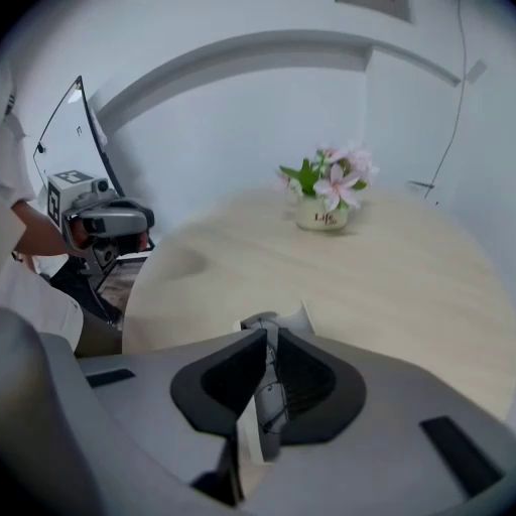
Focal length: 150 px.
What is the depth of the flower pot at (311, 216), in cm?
32.6
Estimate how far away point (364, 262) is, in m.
0.256
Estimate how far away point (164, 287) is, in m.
0.262
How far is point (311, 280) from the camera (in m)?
0.241
